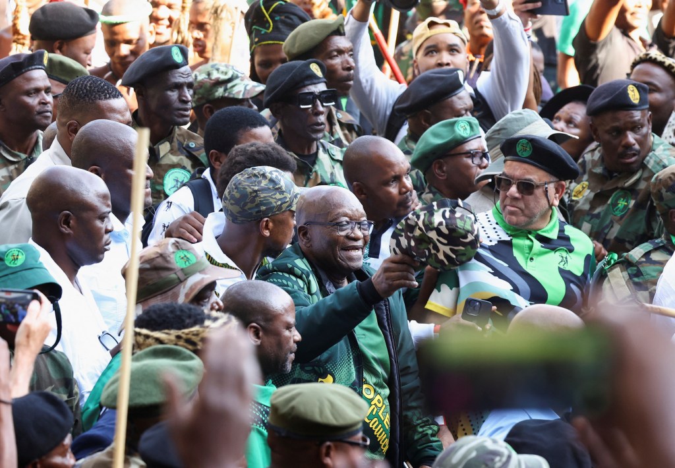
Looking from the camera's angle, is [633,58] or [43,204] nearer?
[43,204]

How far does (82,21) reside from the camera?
15.0 metres

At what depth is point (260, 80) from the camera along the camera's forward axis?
15852mm

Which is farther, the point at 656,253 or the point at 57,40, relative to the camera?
the point at 57,40

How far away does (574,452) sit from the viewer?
7.47m

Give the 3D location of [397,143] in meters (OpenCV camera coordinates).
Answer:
(0.39, -0.60, 14.62)

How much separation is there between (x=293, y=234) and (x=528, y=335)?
3212 mm

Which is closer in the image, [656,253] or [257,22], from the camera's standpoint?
[656,253]

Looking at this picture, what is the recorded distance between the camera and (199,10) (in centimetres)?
1627

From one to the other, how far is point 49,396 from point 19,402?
6.0 inches

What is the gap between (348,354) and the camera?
30.5 feet

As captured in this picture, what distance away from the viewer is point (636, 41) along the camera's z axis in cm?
1692

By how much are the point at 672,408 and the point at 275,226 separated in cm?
555

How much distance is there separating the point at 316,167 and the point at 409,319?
288 cm

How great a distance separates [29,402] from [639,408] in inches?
87.6

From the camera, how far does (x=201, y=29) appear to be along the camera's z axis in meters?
16.3

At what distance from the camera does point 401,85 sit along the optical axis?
15336 millimetres

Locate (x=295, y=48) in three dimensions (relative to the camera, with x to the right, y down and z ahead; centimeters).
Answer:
(-27, -122, 1455)

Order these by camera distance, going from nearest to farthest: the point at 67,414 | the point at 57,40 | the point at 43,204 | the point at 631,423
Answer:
1. the point at 631,423
2. the point at 67,414
3. the point at 43,204
4. the point at 57,40

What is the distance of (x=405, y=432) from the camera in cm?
970

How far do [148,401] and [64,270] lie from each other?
3.10 metres

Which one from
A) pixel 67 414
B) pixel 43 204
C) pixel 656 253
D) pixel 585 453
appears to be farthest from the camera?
pixel 656 253

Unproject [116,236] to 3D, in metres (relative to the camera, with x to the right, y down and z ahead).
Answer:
(-1.07, 0.01, 10.72)
